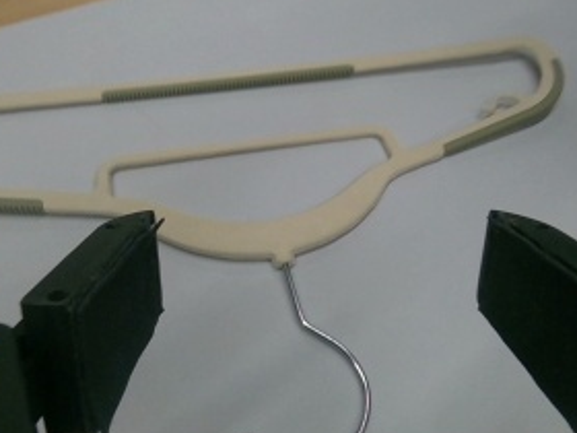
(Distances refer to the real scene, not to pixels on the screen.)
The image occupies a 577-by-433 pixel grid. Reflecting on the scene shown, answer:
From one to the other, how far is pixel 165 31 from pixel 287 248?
18.4 cm

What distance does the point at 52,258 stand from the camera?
0.186 metres

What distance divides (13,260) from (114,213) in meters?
0.045

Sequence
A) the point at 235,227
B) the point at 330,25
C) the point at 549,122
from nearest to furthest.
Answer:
the point at 235,227 → the point at 549,122 → the point at 330,25

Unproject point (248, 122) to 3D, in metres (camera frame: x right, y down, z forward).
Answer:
(-0.022, -0.052, 0.246)

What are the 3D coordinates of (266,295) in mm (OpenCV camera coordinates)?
(-9, 33, 184)

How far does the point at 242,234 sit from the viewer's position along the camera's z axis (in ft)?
0.654

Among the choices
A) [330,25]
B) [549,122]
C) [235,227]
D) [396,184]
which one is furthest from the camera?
[330,25]

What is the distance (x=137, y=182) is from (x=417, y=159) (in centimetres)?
14.3

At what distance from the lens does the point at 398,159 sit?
23.5 cm

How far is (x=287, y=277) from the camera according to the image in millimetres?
189

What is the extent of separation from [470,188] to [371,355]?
0.349 feet

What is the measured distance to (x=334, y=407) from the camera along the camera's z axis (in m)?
0.161

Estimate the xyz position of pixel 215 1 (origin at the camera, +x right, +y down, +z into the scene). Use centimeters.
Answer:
(-5.3, -15.5, 31.9)

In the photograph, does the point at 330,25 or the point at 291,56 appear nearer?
the point at 291,56

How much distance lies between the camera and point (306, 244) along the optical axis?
199mm

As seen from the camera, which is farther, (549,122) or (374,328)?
(549,122)

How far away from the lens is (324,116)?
25.3 cm

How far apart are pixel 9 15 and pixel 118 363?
1.165 feet

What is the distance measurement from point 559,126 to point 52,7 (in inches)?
14.30

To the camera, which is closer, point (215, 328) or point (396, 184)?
point (215, 328)

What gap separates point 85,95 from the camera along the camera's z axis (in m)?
0.244

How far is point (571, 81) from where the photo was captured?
0.957 feet
